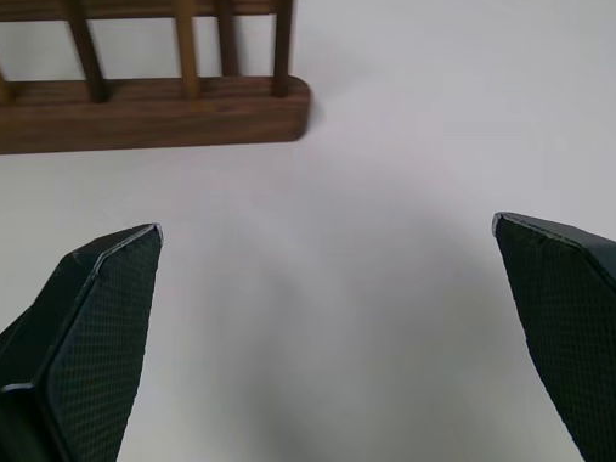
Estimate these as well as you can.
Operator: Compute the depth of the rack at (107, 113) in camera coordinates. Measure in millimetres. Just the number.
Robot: 189
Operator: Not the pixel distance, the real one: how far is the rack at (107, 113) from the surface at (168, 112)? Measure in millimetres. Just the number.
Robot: 24
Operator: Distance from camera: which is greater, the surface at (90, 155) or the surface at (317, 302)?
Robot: surface at (90, 155)
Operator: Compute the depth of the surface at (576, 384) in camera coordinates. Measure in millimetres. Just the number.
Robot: 79
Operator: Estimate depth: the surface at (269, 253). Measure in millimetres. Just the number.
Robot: 177
